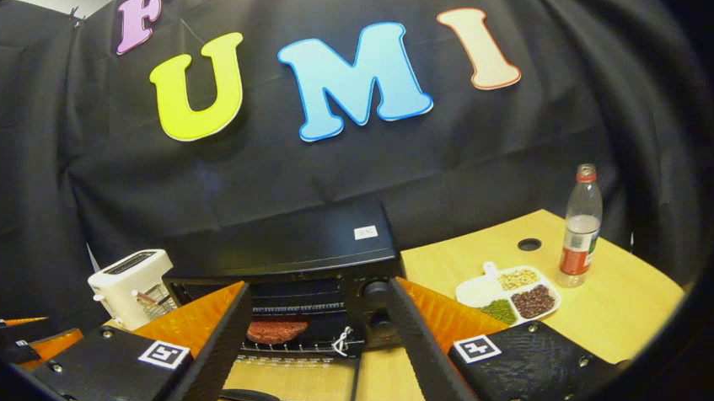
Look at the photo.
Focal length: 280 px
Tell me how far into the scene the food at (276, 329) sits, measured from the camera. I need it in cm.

roughly 33.6 cm

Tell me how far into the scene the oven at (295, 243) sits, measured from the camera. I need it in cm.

roughly 37.0 cm

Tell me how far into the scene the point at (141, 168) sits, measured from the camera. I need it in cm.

roughly 61.6 cm

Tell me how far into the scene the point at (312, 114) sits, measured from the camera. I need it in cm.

roughly 58.8 cm

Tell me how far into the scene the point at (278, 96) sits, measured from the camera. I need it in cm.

roughly 58.5 cm

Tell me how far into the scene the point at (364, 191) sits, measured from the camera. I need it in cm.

roughly 63.0 cm

